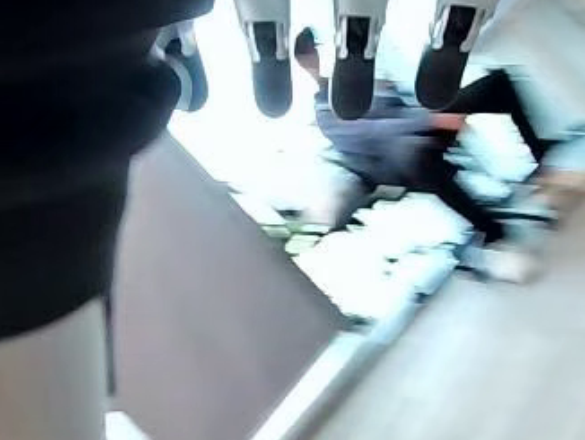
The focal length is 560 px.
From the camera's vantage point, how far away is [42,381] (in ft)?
0.341

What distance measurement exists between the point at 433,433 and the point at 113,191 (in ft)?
5.017

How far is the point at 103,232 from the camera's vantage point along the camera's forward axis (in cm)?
9.1

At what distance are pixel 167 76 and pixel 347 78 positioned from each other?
0.345ft

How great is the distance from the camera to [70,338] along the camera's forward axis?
103 millimetres

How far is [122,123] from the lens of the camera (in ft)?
0.250

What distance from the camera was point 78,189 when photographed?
79 mm

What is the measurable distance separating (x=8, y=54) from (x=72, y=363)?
0.064m

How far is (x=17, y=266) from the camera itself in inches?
3.29

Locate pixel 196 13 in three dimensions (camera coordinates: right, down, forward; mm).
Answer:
(-12, -26, 74)

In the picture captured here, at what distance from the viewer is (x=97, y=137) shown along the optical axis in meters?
0.074

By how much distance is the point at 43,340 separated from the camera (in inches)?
3.77

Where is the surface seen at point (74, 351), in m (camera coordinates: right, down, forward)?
(-0.039, 0.024, 0.106)

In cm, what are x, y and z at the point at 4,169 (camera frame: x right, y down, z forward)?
(-3.4, -0.6, 7.0)

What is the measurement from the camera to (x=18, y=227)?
80 mm

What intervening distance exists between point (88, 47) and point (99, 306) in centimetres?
5.4

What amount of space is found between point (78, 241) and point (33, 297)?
11mm
